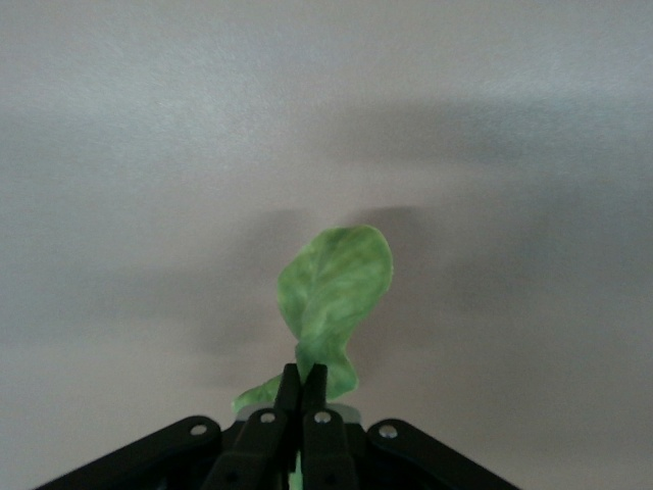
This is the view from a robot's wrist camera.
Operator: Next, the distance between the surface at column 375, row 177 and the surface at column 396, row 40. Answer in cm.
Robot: about 7.6 centimeters
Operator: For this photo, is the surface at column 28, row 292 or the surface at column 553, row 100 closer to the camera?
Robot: the surface at column 553, row 100
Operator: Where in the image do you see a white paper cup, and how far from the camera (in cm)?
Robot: The camera can't see the white paper cup from here.
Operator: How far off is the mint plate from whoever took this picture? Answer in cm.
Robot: I don't see a mint plate.
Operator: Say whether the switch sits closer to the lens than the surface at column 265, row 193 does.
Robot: I can't spot any switch.
